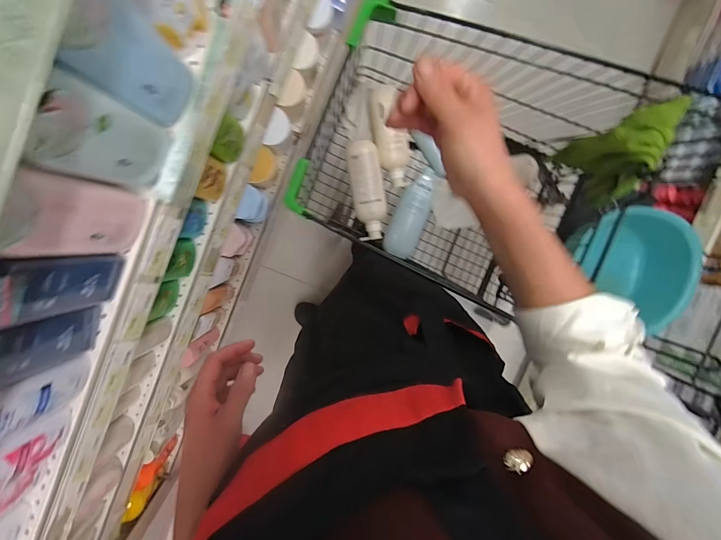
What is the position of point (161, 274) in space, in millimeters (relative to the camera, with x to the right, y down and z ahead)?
(-298, 7, 525)

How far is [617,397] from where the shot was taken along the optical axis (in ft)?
0.782

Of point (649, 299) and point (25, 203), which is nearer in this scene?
point (25, 203)

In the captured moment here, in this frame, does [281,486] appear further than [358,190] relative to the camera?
No

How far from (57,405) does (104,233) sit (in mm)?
241

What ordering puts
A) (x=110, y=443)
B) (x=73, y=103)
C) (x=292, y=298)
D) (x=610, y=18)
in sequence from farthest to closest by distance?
(x=610, y=18), (x=292, y=298), (x=110, y=443), (x=73, y=103)

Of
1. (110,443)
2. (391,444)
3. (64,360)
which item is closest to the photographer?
(391,444)

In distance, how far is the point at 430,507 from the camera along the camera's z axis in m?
0.174

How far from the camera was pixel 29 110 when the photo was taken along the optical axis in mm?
230

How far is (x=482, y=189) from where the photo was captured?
296mm

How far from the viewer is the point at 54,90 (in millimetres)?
272

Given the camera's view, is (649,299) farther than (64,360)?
Yes

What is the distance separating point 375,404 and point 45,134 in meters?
0.331

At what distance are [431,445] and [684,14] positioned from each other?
1.878m

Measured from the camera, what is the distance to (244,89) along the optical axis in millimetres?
669

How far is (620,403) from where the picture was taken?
0.768 feet

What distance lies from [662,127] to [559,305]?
345mm

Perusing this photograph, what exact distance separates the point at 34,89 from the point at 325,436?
292 mm

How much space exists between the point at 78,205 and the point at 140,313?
0.665 feet

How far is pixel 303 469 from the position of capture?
0.210 meters

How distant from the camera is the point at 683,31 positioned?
1.219 metres

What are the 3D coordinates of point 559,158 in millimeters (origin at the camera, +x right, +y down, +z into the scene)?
(334, -188, 597)

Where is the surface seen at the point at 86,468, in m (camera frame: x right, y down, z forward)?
(-0.418, 0.303, 0.534)
